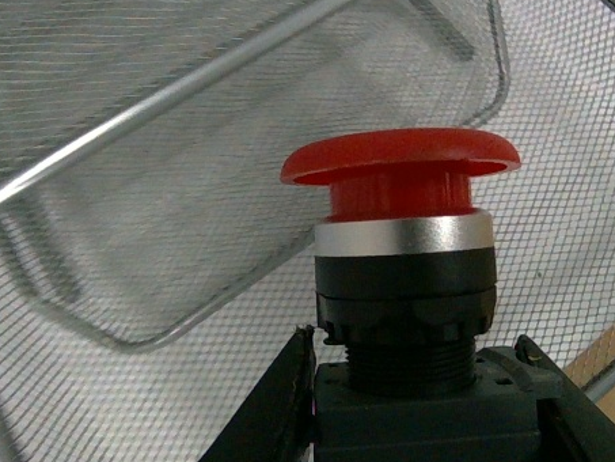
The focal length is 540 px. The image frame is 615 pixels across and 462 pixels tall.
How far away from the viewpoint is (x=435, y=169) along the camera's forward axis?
0.082 meters

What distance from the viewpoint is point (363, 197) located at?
8.4cm

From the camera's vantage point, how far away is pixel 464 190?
8.5 centimetres

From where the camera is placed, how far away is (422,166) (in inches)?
3.19

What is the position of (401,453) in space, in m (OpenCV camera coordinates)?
(0.013, 0.031, 0.076)

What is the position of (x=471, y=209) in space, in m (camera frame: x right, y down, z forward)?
(0.026, -0.003, 0.083)

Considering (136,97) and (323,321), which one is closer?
(323,321)

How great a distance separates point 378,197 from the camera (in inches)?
3.25

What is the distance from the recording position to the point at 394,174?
0.268 ft

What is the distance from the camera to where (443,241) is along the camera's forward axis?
0.259 feet

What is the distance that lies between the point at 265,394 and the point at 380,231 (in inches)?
1.15

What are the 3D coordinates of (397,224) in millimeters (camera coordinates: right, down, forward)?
(13, -1, 79)

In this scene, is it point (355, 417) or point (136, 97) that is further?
point (136, 97)

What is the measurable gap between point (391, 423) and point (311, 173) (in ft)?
0.128

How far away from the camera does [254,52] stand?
178 mm

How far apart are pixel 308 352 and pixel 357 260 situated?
19 millimetres

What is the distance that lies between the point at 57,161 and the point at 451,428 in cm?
13.1

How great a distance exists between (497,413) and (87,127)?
0.448 ft

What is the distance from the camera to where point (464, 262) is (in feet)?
0.262
